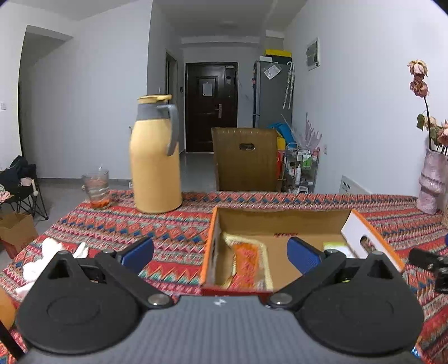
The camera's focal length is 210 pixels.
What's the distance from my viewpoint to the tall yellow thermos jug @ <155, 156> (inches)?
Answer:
19.3 inches
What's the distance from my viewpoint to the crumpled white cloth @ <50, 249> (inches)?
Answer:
11.4 inches
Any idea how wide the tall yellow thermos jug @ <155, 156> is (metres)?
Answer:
0.130 metres
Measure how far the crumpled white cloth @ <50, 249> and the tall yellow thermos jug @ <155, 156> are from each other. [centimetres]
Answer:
32.6 centimetres
